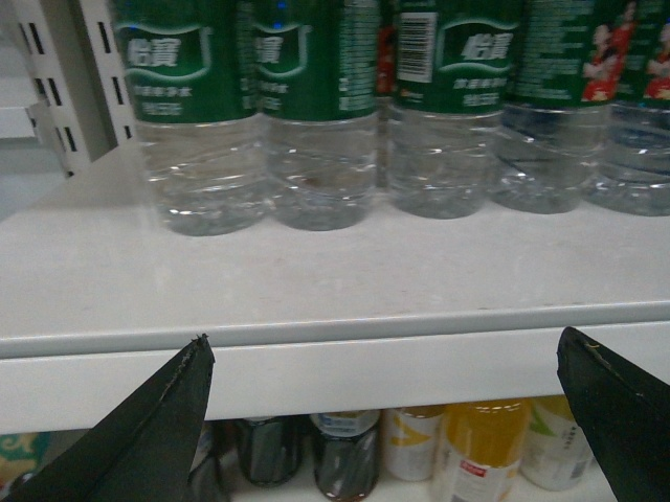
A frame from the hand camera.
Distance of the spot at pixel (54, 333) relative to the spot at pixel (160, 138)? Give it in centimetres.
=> That's roughly 10.0 cm.
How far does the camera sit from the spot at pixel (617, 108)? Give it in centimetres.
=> Looks like 23.7 cm.
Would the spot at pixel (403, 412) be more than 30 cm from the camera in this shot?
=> yep
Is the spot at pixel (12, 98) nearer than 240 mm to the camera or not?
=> nope
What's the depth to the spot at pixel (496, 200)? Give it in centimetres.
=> The camera is 27.0 cm from the spot at pixel (496, 200).
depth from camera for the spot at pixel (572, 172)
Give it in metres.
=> Maybe 0.246 m.
